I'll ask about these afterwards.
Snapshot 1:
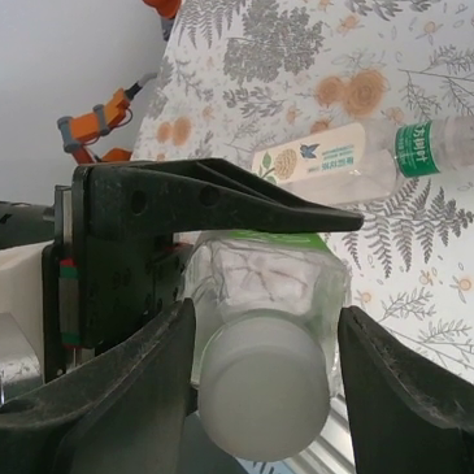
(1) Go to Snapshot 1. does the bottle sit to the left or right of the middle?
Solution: Right.
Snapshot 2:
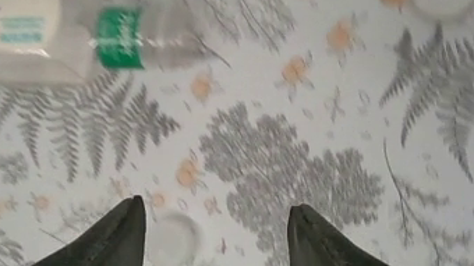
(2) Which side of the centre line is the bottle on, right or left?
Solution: Left.
